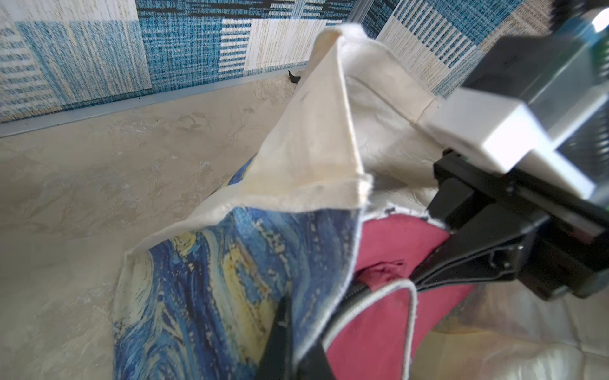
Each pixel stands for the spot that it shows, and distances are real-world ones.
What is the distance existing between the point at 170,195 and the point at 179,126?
0.127 meters

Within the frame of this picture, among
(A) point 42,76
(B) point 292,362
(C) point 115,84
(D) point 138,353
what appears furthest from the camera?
(C) point 115,84

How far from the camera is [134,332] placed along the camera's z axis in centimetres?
21.6

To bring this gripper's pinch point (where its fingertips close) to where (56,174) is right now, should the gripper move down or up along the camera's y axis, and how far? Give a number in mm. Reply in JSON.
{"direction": "up", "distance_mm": 62}

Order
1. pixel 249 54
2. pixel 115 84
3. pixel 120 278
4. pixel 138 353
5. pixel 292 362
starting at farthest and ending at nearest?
pixel 249 54
pixel 115 84
pixel 120 278
pixel 138 353
pixel 292 362

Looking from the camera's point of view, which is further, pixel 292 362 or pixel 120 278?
pixel 120 278

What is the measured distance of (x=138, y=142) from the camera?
33.4 cm

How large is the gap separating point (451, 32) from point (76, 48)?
0.733 meters

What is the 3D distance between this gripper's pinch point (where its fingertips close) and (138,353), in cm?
20.0

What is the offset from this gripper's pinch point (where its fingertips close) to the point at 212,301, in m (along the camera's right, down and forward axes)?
(-0.045, 0.010, 0.022)

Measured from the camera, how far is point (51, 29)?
263 mm

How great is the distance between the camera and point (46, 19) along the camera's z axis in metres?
0.254

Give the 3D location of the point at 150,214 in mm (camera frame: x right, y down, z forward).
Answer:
(-199, 39, 294)

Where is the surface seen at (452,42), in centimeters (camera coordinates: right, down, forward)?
(38.6, -32.4, 51.7)

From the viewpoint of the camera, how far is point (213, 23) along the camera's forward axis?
39.4 cm

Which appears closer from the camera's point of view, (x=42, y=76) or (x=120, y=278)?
(x=120, y=278)

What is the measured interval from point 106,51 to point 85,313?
0.332m

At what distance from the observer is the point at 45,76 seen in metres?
0.289

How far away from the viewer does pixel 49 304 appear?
22.1 centimetres

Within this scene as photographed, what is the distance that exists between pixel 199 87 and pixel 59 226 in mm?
317

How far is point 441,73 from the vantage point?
0.557m

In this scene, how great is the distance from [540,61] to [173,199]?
1.198 feet

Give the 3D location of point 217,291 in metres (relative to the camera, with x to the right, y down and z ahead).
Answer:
(-0.042, 0.055, 0.116)

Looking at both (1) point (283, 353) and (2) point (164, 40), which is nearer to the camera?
(1) point (283, 353)

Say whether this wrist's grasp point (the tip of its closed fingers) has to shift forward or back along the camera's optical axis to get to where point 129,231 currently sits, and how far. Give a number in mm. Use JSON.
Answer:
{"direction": "forward", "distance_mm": 181}

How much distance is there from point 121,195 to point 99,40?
0.691 ft

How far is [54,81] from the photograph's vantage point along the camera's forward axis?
29.9 cm
